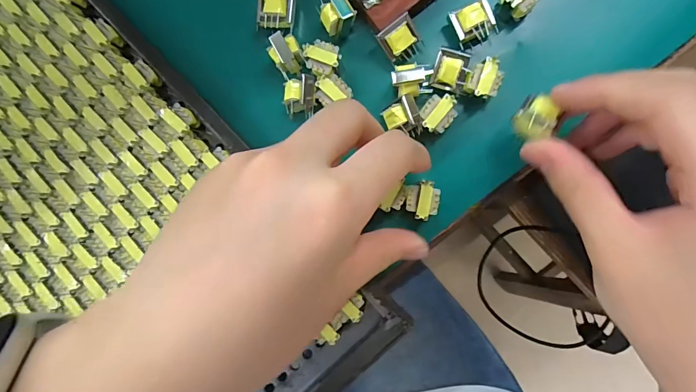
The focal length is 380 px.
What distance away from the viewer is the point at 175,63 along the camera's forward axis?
22.1cm

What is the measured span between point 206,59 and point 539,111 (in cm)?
18.3

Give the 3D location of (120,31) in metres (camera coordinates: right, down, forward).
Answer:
(-0.131, -0.094, 0.221)

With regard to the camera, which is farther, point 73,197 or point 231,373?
point 73,197

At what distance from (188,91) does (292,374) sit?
0.172m

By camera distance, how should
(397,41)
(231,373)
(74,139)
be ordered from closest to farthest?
(231,373), (397,41), (74,139)

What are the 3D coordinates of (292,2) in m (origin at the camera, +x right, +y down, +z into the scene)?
(-0.031, -0.107, 0.212)

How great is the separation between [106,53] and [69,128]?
4.8cm

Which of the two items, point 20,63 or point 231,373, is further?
point 20,63

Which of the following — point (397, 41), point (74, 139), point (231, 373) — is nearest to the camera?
point (231, 373)

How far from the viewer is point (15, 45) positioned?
8.79 inches

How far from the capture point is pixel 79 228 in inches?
8.65

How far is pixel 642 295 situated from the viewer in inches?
5.81

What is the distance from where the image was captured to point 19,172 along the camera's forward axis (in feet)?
0.737

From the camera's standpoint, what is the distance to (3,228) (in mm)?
226

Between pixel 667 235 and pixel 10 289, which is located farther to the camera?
pixel 10 289

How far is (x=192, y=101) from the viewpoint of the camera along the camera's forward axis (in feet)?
0.711

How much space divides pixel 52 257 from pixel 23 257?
0.019 meters

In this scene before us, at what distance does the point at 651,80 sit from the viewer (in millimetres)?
136

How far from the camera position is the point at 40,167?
223mm

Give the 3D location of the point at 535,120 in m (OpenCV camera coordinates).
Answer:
(0.085, -0.034, 0.173)

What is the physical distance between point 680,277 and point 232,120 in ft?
0.702

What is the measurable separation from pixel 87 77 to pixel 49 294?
0.420 feet
